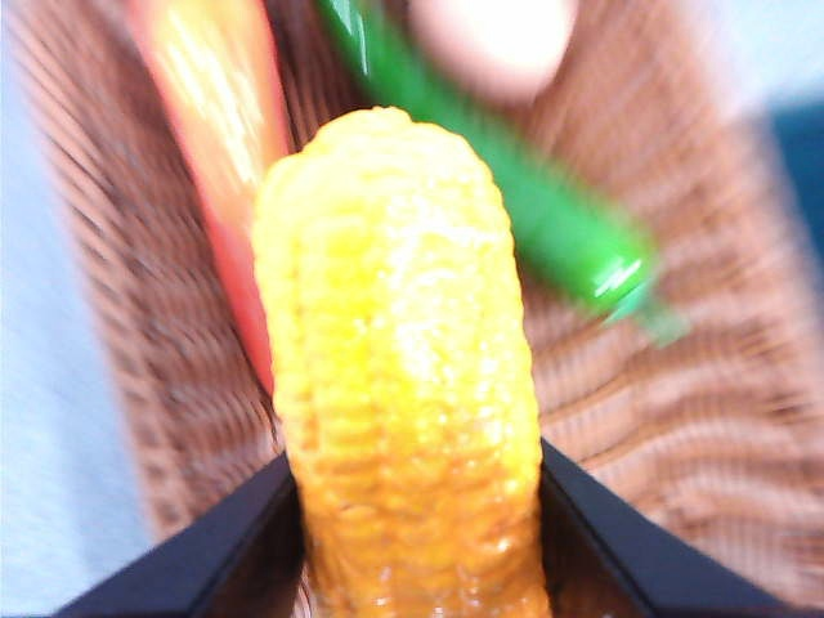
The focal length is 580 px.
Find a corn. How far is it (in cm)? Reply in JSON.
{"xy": [384, 263], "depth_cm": 8.6}
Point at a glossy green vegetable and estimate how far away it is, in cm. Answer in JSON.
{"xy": [573, 243], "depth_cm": 19.0}
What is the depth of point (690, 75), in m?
0.183
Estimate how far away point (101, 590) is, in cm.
7.1
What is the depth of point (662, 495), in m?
0.213
